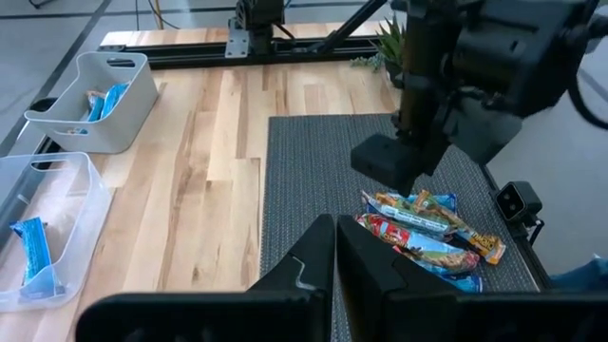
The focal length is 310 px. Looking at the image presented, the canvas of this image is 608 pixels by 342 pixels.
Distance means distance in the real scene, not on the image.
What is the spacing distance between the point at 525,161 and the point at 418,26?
1.690m

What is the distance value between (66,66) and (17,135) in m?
0.680

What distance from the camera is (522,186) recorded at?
16.75 inches

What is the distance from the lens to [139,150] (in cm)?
54.2

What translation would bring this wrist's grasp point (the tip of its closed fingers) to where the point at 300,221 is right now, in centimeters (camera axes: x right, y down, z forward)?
(-1.9, 5.1, 34.4)

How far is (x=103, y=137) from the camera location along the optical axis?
502 mm

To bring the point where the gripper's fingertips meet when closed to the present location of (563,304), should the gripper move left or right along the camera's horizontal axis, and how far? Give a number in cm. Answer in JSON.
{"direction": "right", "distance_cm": 1.9}

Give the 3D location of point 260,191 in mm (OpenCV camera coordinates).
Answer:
(-72, 28, 488)

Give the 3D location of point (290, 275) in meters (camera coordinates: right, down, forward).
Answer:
(-0.003, 0.021, 0.064)

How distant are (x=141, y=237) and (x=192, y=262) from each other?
0.090 m

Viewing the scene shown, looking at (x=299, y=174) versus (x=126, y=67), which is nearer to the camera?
(x=299, y=174)

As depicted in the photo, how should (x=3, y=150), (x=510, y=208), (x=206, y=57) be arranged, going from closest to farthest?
1. (x=510, y=208)
2. (x=206, y=57)
3. (x=3, y=150)

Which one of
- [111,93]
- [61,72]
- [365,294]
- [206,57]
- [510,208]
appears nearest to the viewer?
[365,294]

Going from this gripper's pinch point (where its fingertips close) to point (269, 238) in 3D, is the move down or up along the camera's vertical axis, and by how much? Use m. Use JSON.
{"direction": "down", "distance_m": 0.073}

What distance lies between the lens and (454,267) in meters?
0.374

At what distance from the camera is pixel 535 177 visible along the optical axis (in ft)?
4.981

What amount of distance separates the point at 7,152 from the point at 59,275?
1890mm

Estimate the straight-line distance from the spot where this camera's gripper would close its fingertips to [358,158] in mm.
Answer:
198

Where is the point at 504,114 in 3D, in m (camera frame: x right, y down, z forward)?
(0.158, -0.047, 0.242)

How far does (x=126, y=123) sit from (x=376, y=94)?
18.66 inches

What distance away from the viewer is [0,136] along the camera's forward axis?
1736mm

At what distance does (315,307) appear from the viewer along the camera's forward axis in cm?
3.6

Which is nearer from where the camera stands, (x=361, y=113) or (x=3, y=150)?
(x=361, y=113)

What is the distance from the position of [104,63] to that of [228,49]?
0.251m

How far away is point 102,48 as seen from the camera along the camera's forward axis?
0.720m

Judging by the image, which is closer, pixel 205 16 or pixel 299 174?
pixel 299 174

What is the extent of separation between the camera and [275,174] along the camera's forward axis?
0.508 meters
